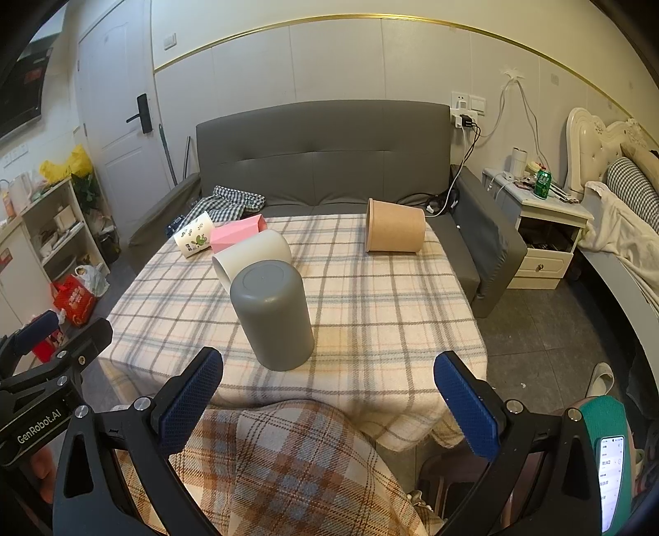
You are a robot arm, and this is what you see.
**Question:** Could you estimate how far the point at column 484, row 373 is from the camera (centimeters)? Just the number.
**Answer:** 22.9

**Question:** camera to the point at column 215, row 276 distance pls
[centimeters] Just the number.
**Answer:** 39.6

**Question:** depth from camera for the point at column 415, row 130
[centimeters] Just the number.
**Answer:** 84.6

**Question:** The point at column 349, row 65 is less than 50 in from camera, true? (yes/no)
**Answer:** yes

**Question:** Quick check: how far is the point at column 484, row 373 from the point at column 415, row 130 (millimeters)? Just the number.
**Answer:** 938

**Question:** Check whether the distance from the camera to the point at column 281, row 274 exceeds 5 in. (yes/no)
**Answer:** yes

